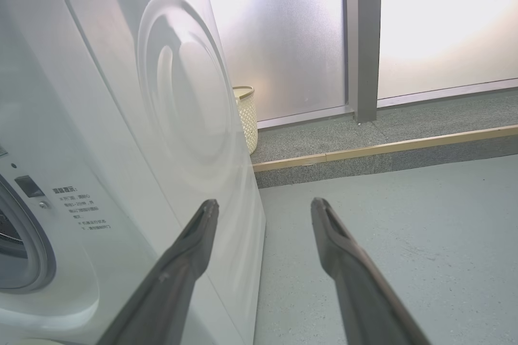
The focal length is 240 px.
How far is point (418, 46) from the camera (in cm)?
97.2
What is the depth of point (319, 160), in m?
0.92
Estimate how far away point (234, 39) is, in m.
0.98
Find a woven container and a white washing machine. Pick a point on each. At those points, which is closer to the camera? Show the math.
Woven container: pixel (243, 95), depth: about 82.9 cm
White washing machine: pixel (102, 144), depth: about 18.3 cm
Depths: 18.3 < 82.9
Answer: white washing machine
